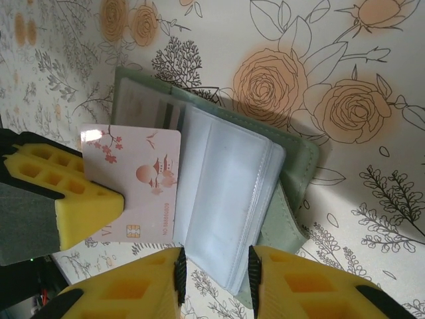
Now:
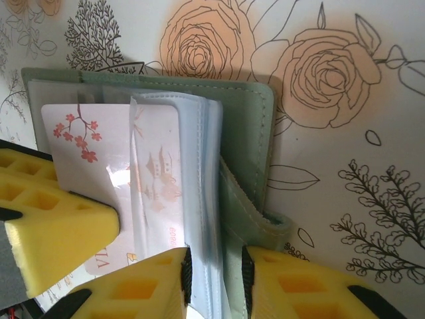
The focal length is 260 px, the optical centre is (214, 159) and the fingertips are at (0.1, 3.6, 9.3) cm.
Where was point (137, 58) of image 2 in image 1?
[214, 84]
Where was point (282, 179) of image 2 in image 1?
[319, 177]
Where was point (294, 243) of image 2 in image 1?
[323, 224]
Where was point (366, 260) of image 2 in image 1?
[376, 236]
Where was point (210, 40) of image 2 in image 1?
[274, 78]
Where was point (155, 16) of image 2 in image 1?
[233, 58]
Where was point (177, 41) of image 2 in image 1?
[248, 76]
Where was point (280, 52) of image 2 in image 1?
[325, 91]
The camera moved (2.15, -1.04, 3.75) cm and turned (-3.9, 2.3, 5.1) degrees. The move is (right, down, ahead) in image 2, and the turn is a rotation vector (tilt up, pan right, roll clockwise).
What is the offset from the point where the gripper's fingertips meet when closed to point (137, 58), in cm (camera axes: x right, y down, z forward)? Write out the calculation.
Match in image 1: (214, 84)
Lens distortion: small
With the camera's turn undone = (214, 84) rotated by (3.9, -2.3, -5.1) degrees = (196, 65)
Disparity in x = 196 − 137 = 59 px
Pixels from centre = 196 − 214 = -18 px
Depth = (focal length × move right − pixels from centre × move ahead) ÷ disparity = (260 × 2.15 − (-18) × 3.75) ÷ 59 = (559 − (-67.5)) ÷ 59 = 626.5 ÷ 59 = 10.6 cm
Right of the camera = (x − centre x) × depth ÷ focal length = (137 − 214) × 10.6 ÷ 260 = -3.1 cm
Down from the camera = (y − centre y) × depth ÷ focal length = (58 − 159) × 10.6 ÷ 260 = -4.1 cm
Offset = (right, down, depth) − fingertips = (-3.1, -4.1, 10.6) − (0.1, 3.6, 9.3) = (-3.2, -7.7, 1.3) cm
Between the fingers? no
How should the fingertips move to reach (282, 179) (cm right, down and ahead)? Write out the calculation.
Match in image 1: (319, 177)
Lens distortion: small
With the camera's turn undone = (319, 177) rotated by (3.9, -2.3, -5.1) degrees = (307, 150)
Disparity in y = 150 − 179 = -29 px
Pixels from centre = 150 − 159 = -9 px
Depth = (focal length × move down − pixels from centre × move ahead) ÷ disparity = (260 × (-1.04) − (-9) × 3.75) ÷ (-29) = (-270.4 − (-33.75)) ÷ (-29) = -236.65 ÷ (-29) = 8.2 cm
Right of the camera = (x − centre x) × depth ÷ focal length = (282 − 214) × 8.2 ÷ 260 = 2.1 cm
Down from the camera = (y − centre y) × depth ÷ focal length = (179 − 159) × 8.2 ÷ 260 = 0.6 cm
Offset = (right, down, depth) − fingertips = (2.1, 0.6, 8.2) − (0.1, 3.6, 9.3) = (2.0, -3.0, -1.1) cm
Between the fingers? no
